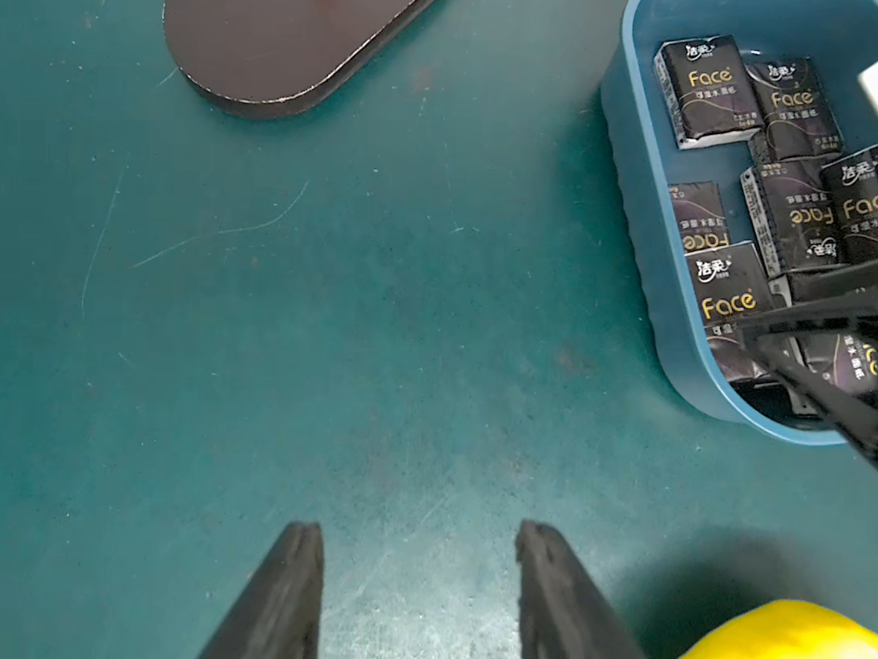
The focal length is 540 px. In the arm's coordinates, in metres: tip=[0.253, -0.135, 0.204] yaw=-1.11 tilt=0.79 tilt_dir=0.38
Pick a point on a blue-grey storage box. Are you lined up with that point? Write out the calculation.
Blue-grey storage box: at (796, 8)
Going straight down, the gripper lands at: (395, 482)
Offset right in the image ~ 0.226 m
Offset up in the image ~ 0.239 m
Image right, in the arm's axes = (cos(yaw), sin(yaw)) = (cos(-1.11), sin(-1.11)) = (0.445, -0.896)
Image up, in the arm's axes = (-sin(yaw), cos(yaw)) = (0.896, 0.445)
Move = offset right * image right + offset up * image up = 0.226 * (0.445, -0.896) + 0.239 * (0.896, 0.445) = (0.315, -0.096) m
New position = tip + move = (0.253, -0.135) + (0.315, -0.096) = (0.568, -0.231) m
Length of the move = sqrt(0.315**2 + (-0.096)**2) = 0.329 m
Lined up (within 0.02 m)? 0.329 >= 0.02, so no
